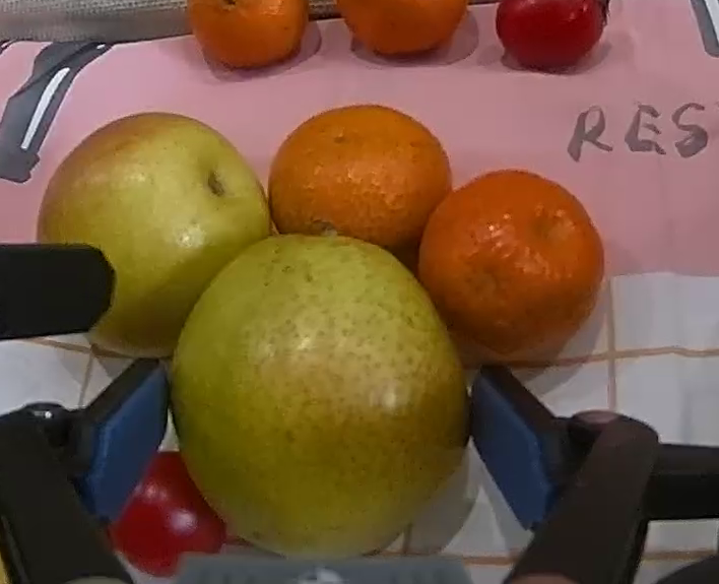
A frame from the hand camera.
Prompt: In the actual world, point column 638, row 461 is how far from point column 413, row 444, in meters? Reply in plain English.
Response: The direct distance between point column 638, row 461 and point column 413, row 444 works out to 0.045 m.

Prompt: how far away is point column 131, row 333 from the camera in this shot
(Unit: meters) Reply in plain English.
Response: Point column 131, row 333 has a depth from the camera of 0.181 m.

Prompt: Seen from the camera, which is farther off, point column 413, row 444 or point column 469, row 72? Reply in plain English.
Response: Between point column 469, row 72 and point column 413, row 444, the one that lies farther from the camera is point column 469, row 72.

